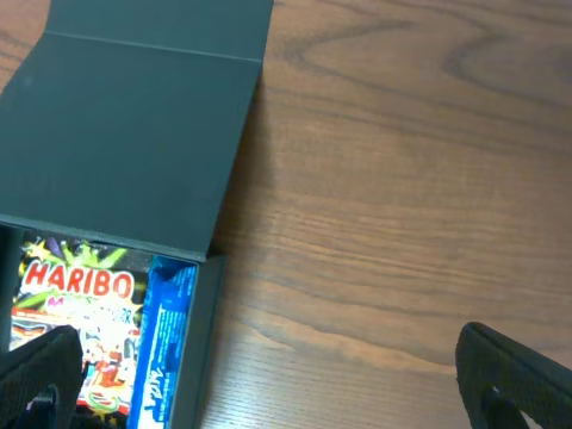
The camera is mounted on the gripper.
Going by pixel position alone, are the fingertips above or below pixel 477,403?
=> above
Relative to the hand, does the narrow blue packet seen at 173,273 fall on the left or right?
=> left
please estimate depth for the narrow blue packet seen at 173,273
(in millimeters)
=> 291 mm
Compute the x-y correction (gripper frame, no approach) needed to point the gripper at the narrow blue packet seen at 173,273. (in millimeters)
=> left 69 mm, down 92 mm
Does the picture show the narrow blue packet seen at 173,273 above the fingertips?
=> yes
